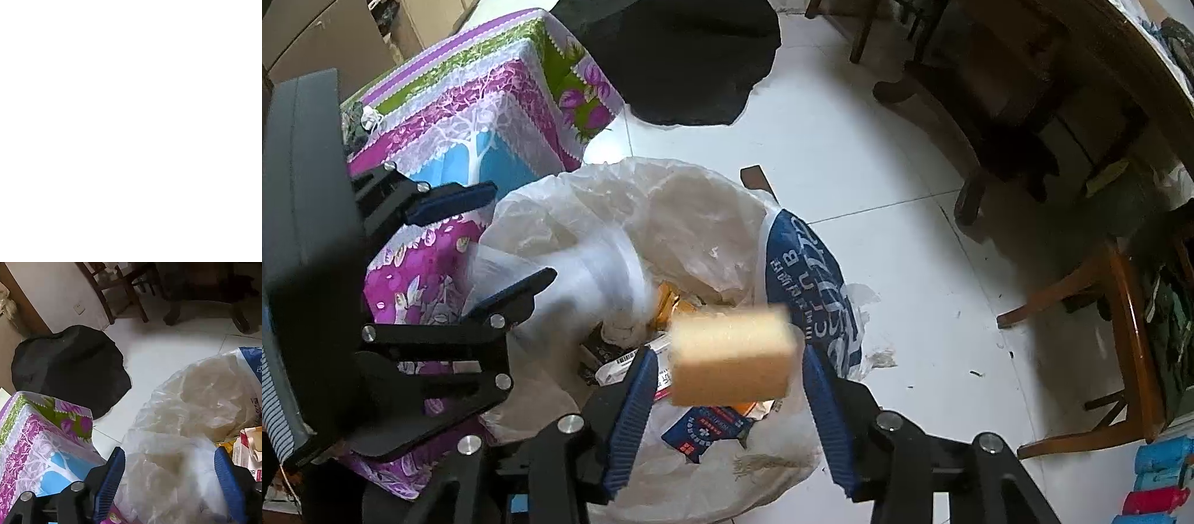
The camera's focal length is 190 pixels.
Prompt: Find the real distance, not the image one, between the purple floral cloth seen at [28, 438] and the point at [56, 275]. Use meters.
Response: 1.413

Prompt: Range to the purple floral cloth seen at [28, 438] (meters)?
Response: 0.250

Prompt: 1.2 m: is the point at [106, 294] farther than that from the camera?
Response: yes

